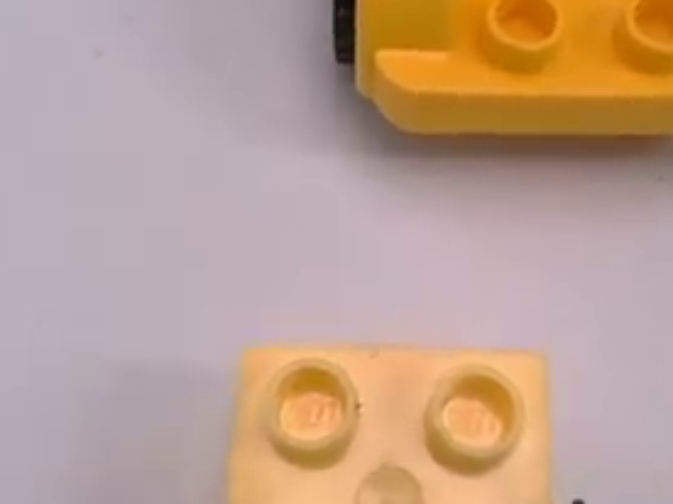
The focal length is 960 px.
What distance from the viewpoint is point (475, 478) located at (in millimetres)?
95

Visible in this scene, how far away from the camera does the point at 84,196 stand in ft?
0.426

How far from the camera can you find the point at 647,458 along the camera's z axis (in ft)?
0.378

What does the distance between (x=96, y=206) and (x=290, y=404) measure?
4.7cm

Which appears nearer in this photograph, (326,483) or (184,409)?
(326,483)

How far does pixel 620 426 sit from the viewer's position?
117 millimetres

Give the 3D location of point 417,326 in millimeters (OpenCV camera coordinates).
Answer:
(10, 9, 122)

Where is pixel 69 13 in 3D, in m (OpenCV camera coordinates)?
(-0.039, -0.035, 0.142)

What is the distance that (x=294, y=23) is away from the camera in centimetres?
14.0

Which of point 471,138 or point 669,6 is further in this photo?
point 471,138

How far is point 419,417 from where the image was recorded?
3.84 inches

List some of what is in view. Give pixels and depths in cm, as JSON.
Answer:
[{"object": "pale block", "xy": [390, 488], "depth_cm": 9.4}]

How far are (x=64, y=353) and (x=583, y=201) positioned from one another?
0.071 m

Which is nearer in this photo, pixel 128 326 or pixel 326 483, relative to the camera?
pixel 326 483

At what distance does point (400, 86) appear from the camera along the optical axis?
0.112m

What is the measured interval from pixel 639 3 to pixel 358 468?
6.2cm

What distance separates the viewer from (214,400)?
0.119 metres

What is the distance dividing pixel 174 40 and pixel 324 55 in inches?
0.86
